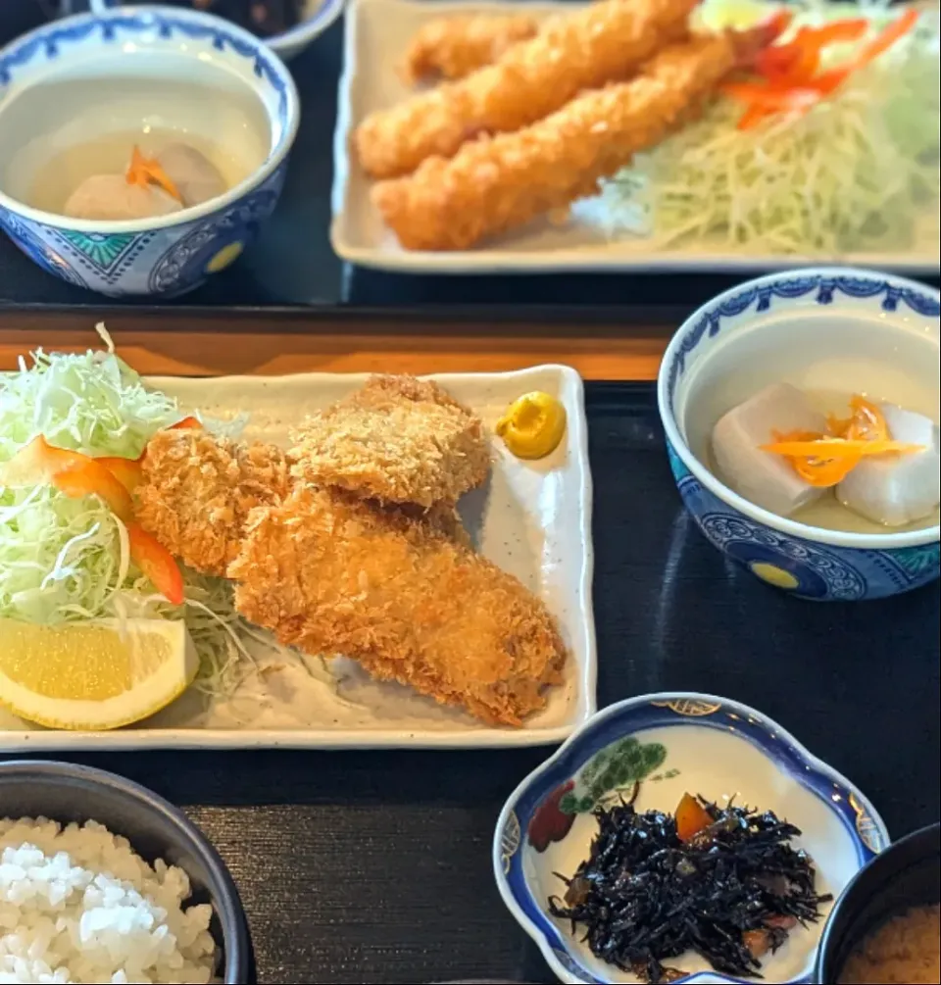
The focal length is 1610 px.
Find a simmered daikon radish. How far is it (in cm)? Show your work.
Pixel: (758, 462)
Edge pixels: (765, 509), (767, 386)
Size in pixels = √((767 − 765)² + (509 − 386)²) = 123 px
True size ≈ 4.2 cm
Distance = focal length × true size ÷ size in pixels = 1610 × 4.2 ÷ 123 = 55.0 cm
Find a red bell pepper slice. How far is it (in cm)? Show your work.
Pixel: (156, 564)
Edge pixels: (129, 523), (182, 603)
Size in pixels = √((182 − 129)² + (603 − 523)²) = 96 px
True size ≈ 3.2 cm
Distance = focal length × true size ÷ size in pixels = 1610 × 3.2 ÷ 96 = 53.7 cm
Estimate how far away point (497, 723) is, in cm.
52.0
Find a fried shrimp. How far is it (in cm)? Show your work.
Pixel: (553, 153)
Edge pixels: (396, 232), (736, 58)
Size in pixels = √((736 − 396)² + (232 − 58)²) = 382 px
True size ≈ 15.8 cm
Distance = focal length × true size ÷ size in pixels = 1610 × 15.8 ÷ 382 = 66.6 cm
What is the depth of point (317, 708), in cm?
53.2
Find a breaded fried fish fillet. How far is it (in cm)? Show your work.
Pixel: (397, 604)
Edge pixels: (246, 536), (560, 677)
Size in pixels = √((560 − 246)² + (677 − 536)²) = 344 px
True size ≈ 11.2 cm
Distance = focal length × true size ÷ size in pixels = 1610 × 11.2 ÷ 344 = 52.4 cm
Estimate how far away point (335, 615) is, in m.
0.520
